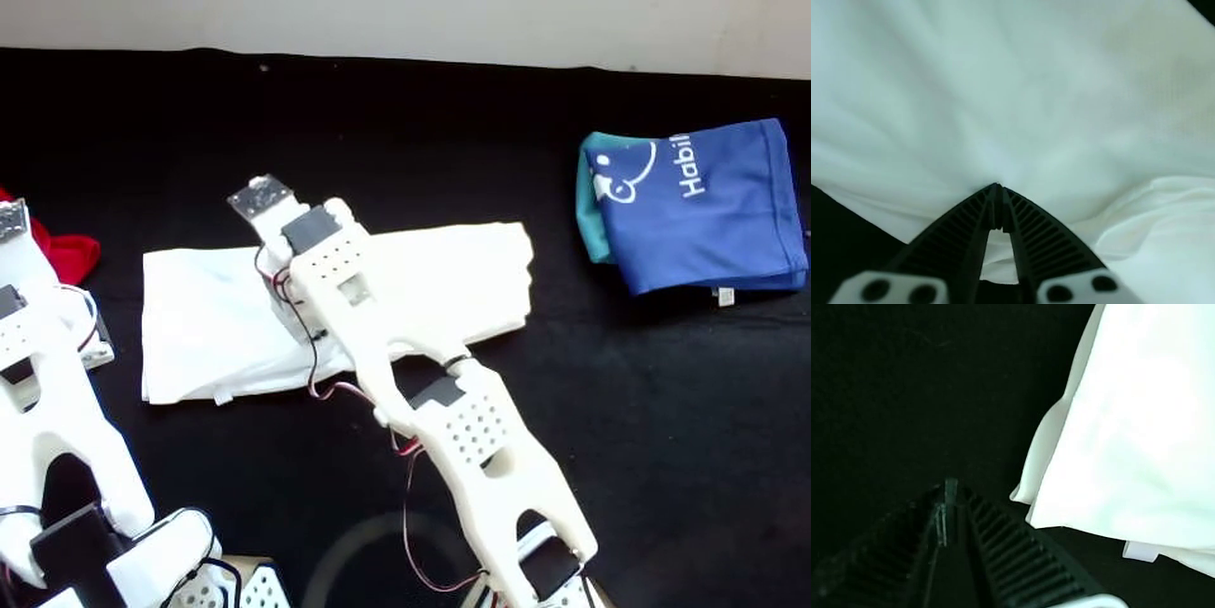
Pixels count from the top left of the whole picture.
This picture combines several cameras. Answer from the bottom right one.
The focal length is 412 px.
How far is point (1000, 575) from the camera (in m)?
0.091
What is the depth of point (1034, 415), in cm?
17.1
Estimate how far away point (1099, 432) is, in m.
0.169
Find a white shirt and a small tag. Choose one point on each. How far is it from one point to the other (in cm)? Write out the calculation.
White shirt: pixel (1164, 404), depth ≈ 16.8 cm
Small tag: pixel (1141, 552), depth ≈ 18.5 cm
Gap across the image ≈ 6.5 cm
Depth gap = 18.5 - 16.8 = 1.7 cm
Straight-line distance = sqrt(gap across the image^2 + depth gap^2) = sqrt(6.5^2 + 1.7^2) = 6.7 cm
